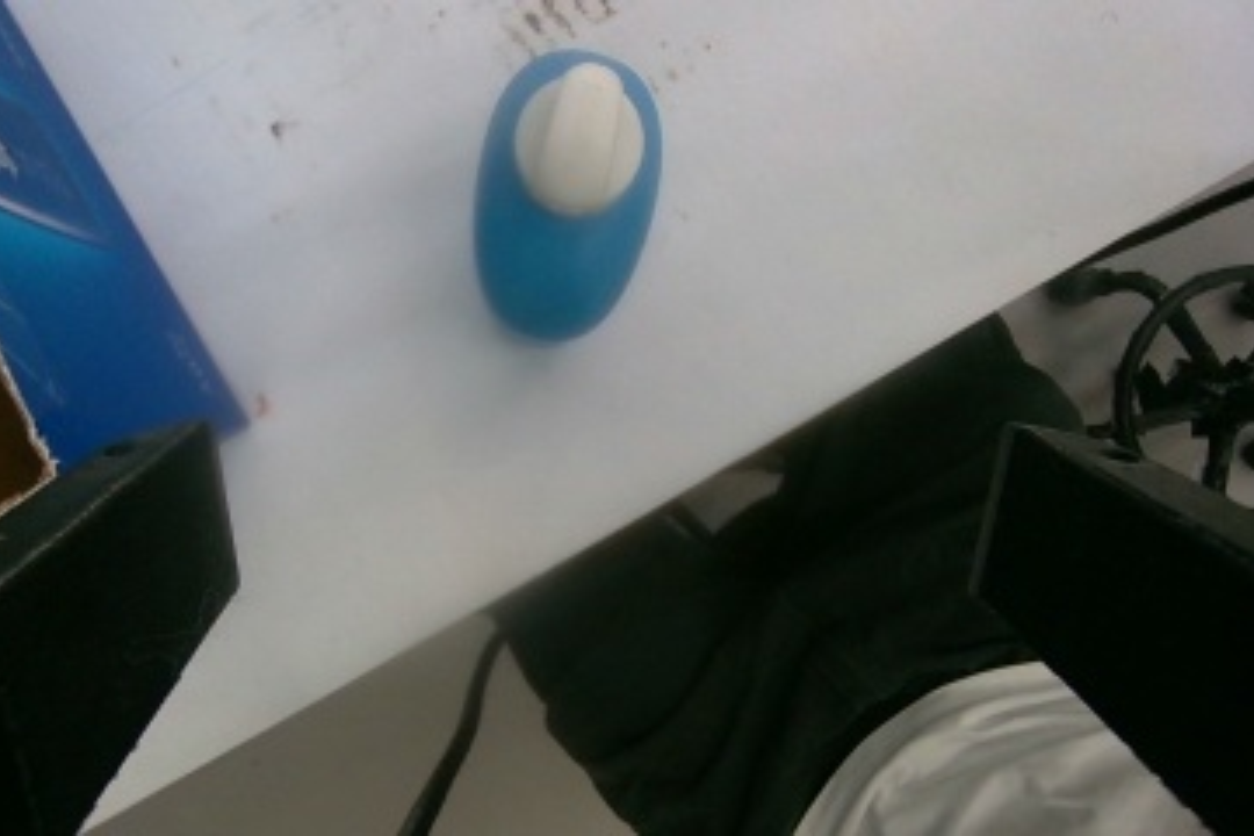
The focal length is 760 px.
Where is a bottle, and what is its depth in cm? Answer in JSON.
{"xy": [562, 200], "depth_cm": 19.4}
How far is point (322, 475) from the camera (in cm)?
38.4
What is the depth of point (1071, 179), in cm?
38.2
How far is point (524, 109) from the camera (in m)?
0.193
